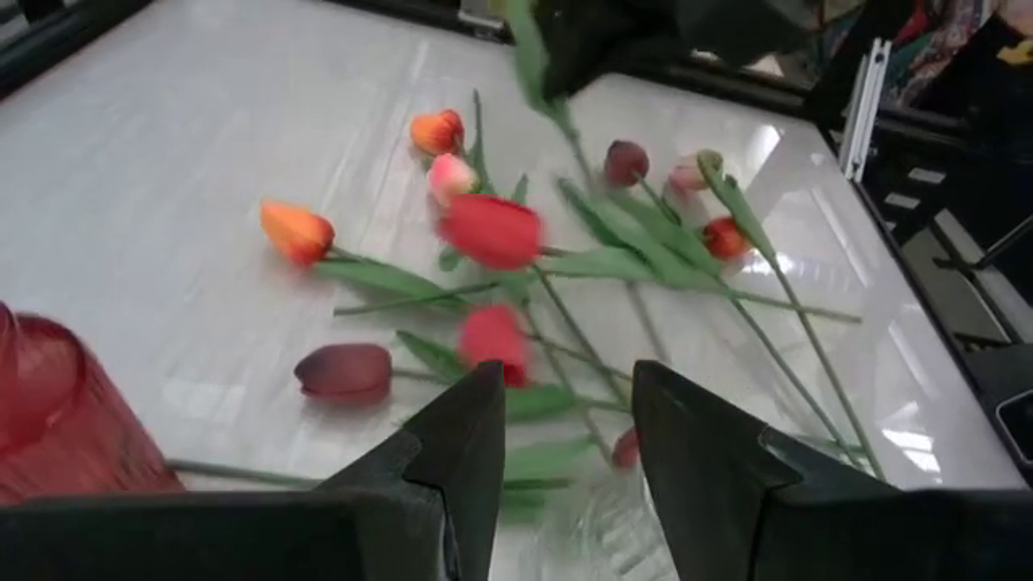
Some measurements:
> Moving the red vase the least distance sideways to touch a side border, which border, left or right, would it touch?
left
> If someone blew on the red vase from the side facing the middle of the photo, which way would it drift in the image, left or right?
left
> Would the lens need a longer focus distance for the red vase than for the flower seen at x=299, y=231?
no
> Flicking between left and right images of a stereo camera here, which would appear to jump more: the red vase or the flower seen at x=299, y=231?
the red vase
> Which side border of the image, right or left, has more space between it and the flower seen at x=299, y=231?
right
